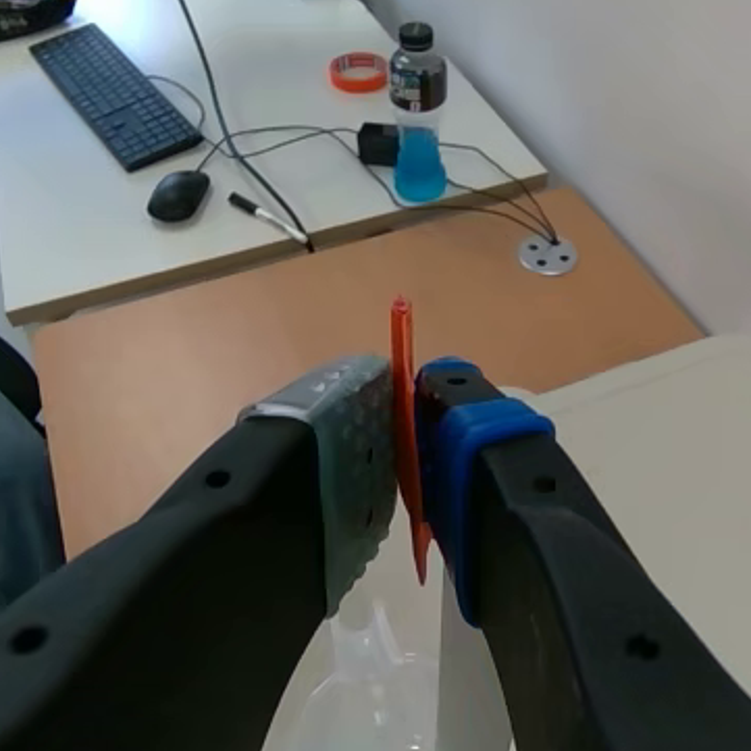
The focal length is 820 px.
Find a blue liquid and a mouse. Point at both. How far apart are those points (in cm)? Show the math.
Blue liquid: at (419, 175), depth ≈ 107.4 cm
Mouse: at (177, 196), depth ≈ 103.7 cm
Offset across the image ≈ 30.8 cm
Depth offset = 107.4 − 103.7 = 3.7 cm
Total distance = √(offset across the image² + depth offset²) = √(30.8² + 3.7²) = 31.0 cm
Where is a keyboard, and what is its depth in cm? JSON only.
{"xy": [142, 127], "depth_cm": 115.3}
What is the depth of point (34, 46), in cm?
130.3
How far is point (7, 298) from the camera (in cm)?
93.6
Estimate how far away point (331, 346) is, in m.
0.917
